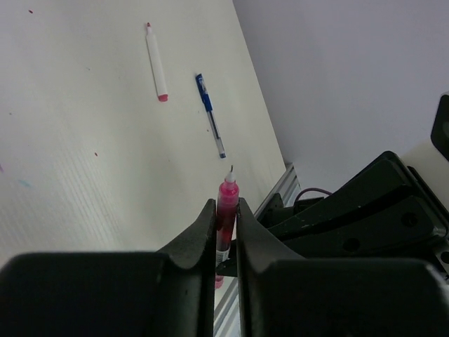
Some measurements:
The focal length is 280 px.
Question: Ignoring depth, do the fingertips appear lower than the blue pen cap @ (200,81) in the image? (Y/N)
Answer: Y.

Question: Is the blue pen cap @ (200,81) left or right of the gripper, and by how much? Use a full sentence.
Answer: Seen from the wrist camera, the blue pen cap @ (200,81) is offset from the fingertips by 4.5 centimeters to the left.

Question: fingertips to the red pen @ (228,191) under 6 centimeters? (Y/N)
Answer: Y

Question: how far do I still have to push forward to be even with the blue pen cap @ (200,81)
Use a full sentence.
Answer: The axial distance from the jaws to the blue pen cap @ (200,81) is 33.1 centimeters.

